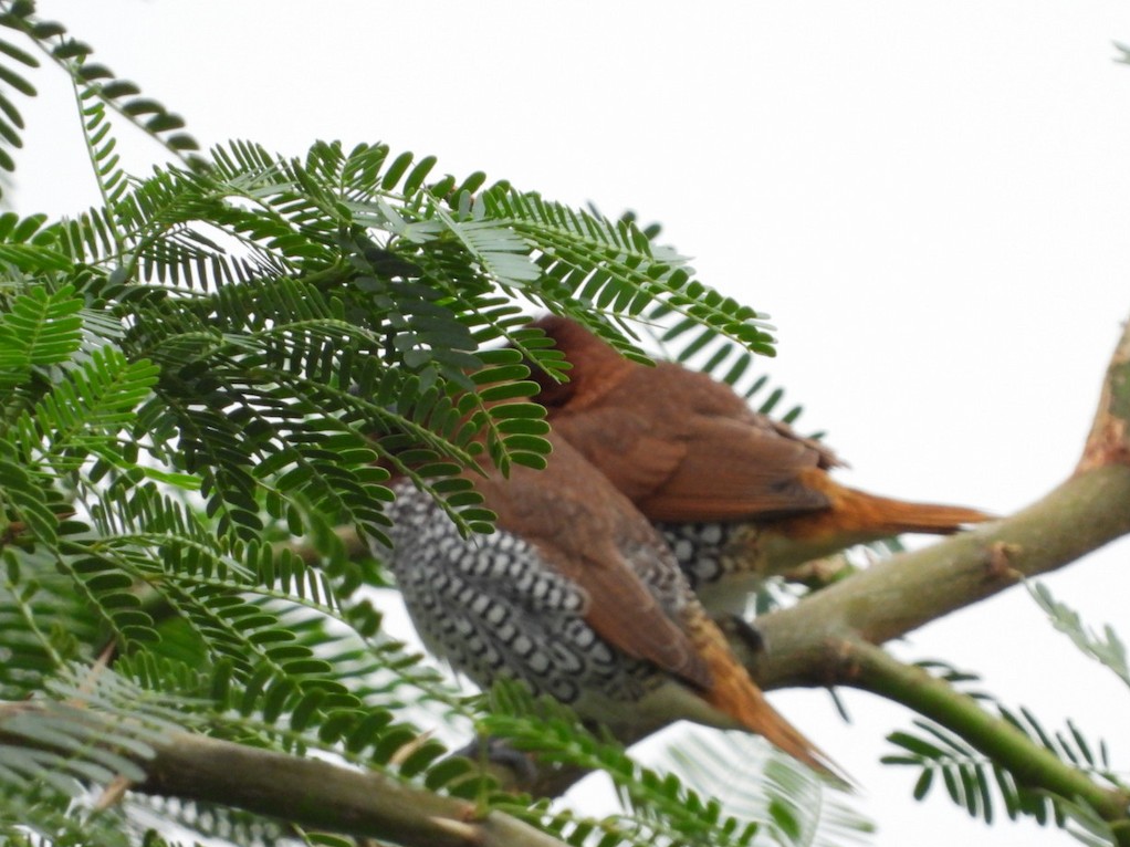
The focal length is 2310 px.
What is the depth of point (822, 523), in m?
0.44
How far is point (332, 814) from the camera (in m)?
0.23
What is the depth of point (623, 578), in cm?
40.8
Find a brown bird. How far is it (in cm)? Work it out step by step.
Pixel: (576, 605)
Edge pixels: (397, 502), (835, 772)
Size in pixels = sqrt((835 - 397)^2 + (772 - 502)^2) = 515 px
Real size ≈ 9.1 cm
Distance from the camera = focal length * real size / size in pixels = 2310 * 9.1 / 515 = 40.8 cm
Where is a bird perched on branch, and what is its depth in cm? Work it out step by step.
Pixel: (714, 467)
Edge pixels: (539, 376), (953, 531)
Size in pixels = sqrt((953 - 539)^2 + (531 - 376)^2) = 442 px
Real size ≈ 8.5 cm
Distance from the camera = focal length * real size / size in pixels = 2310 * 8.5 / 442 = 44.4 cm
